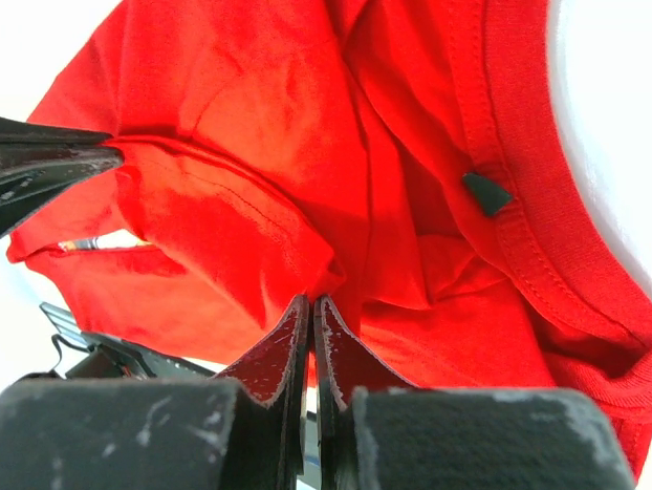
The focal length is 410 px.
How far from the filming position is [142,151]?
7.97 inches

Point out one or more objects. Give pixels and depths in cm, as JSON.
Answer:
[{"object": "cloth", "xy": [303, 150], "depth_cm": 15.3}]

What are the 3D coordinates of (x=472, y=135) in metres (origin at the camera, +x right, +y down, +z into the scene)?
(0.044, -0.033, 0.124)

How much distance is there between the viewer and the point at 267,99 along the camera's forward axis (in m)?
0.148

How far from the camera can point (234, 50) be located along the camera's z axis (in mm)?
138

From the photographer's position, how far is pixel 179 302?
13.00 inches

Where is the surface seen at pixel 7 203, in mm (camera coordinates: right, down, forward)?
(-150, -20, 190)

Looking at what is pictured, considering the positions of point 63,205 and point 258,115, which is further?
point 63,205

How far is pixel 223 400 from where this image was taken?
3.3 centimetres

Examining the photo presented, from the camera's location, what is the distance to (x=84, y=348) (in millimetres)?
650

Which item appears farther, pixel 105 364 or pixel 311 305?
pixel 105 364

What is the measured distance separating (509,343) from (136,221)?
0.675 ft

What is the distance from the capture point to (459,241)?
5.71 inches

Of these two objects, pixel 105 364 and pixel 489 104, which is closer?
pixel 489 104

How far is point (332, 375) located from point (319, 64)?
0.309ft

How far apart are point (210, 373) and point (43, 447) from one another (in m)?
0.408

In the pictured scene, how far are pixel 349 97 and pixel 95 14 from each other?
0.153m

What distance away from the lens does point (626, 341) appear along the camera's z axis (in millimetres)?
130
